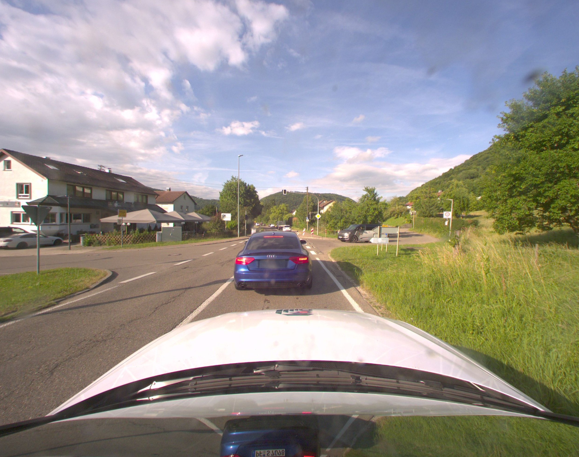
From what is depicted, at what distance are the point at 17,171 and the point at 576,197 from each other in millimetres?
44227

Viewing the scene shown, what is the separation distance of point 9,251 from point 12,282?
61.4ft

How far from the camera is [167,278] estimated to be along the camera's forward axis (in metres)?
6.95

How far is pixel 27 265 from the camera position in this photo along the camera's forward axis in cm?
1163

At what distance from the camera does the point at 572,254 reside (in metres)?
8.12

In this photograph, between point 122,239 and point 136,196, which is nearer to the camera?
point 122,239

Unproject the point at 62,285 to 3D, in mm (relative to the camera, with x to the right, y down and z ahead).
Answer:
(-6429, 1590, 6443)

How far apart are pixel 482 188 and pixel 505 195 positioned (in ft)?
11.2

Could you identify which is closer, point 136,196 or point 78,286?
point 78,286

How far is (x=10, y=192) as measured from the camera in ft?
82.5

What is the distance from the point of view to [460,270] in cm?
554

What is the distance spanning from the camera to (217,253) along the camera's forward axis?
13480 millimetres

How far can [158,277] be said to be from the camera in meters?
7.11

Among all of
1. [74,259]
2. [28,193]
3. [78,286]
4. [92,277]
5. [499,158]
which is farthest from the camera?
[28,193]

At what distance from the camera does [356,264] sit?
8314mm

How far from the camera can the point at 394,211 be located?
68095mm

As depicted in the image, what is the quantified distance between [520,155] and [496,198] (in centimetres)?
200

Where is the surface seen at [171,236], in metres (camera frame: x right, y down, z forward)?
(-12.20, 0.84, 23.31)

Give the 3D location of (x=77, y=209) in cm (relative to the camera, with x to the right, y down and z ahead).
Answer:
(-2599, -237, 2766)

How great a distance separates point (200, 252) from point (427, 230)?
3745 cm

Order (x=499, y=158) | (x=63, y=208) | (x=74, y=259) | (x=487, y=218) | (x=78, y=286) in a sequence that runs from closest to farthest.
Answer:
(x=78, y=286) < (x=499, y=158) < (x=487, y=218) < (x=74, y=259) < (x=63, y=208)

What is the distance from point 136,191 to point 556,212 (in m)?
44.0

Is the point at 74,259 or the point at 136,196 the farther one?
the point at 136,196
